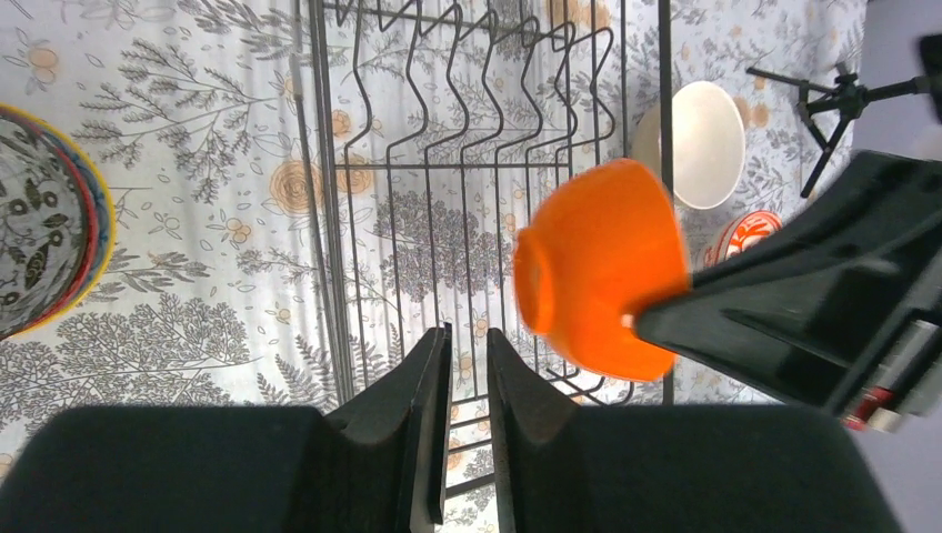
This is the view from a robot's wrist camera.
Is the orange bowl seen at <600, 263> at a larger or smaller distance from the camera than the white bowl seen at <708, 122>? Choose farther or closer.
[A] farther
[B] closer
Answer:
B
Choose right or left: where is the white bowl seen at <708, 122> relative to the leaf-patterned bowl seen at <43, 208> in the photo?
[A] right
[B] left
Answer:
A
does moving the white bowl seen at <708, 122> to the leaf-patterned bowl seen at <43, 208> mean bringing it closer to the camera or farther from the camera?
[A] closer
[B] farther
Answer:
A
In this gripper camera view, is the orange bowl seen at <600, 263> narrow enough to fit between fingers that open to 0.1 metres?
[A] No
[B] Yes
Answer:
B
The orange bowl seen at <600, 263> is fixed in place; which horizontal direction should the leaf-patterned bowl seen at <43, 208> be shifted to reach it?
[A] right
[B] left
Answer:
A
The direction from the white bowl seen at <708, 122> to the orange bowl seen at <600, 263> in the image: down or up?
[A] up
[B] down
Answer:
B
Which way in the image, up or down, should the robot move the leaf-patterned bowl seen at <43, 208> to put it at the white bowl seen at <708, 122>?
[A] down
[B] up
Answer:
B
